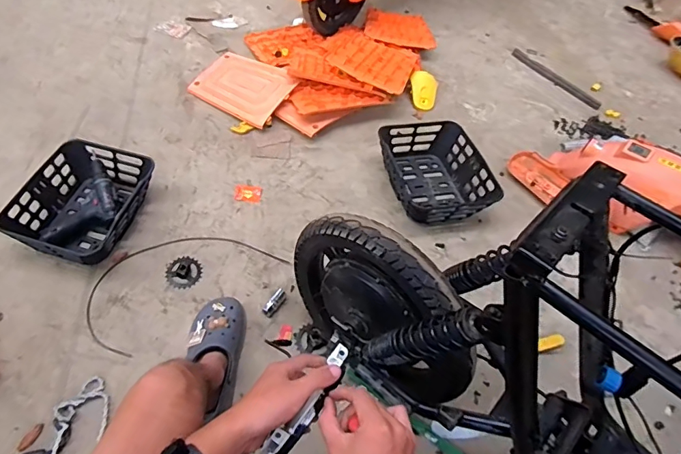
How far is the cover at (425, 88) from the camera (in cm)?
157.3
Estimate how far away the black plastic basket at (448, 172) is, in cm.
130.3
